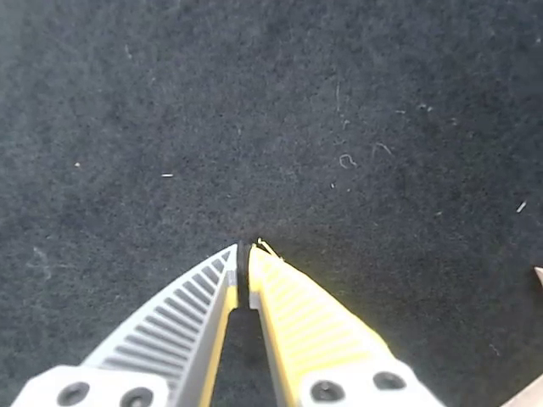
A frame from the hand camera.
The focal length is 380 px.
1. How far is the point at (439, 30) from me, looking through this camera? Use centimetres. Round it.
About 11 cm.
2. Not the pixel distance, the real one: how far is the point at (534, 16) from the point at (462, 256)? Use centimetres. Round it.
About 8 cm.
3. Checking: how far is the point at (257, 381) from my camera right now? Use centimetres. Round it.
About 14 cm.
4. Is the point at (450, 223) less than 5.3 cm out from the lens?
No.
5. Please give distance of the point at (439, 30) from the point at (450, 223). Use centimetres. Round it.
About 6 cm.
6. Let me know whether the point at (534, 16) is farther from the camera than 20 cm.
No.
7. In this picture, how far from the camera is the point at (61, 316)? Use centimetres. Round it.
About 13 cm.
